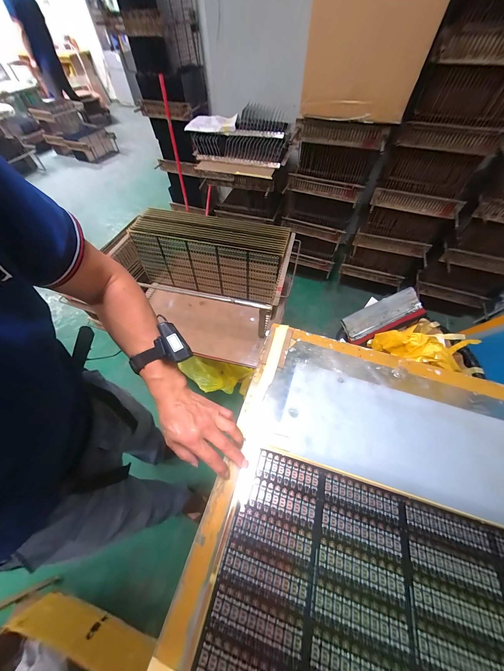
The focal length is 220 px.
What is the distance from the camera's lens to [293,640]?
0.841 feet

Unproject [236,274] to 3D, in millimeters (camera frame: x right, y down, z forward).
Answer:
(-66, -250, 910)

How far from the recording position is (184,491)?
0.933m

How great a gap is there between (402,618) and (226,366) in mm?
963

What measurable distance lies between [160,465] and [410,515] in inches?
44.29

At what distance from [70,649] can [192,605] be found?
0.762 m

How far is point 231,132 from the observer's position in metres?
1.178

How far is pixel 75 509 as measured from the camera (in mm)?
416

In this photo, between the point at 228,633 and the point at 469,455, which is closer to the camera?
the point at 228,633

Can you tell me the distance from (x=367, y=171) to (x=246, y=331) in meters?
1.026

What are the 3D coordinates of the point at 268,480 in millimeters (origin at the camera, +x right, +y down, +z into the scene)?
(26, 232, 353)

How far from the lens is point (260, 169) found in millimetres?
1238

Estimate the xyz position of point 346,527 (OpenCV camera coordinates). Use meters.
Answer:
(0.136, 0.277, 0.319)

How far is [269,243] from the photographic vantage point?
845 millimetres

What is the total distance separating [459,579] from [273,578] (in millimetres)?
243

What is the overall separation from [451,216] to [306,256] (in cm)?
82.5

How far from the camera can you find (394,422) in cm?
41.1

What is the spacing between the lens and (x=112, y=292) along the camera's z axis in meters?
0.346

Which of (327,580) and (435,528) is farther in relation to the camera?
(435,528)

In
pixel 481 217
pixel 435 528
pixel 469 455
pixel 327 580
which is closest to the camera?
pixel 327 580

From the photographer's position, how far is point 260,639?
256 mm

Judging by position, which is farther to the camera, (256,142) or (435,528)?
(256,142)

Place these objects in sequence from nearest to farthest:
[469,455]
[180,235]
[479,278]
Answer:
[469,455]
[180,235]
[479,278]
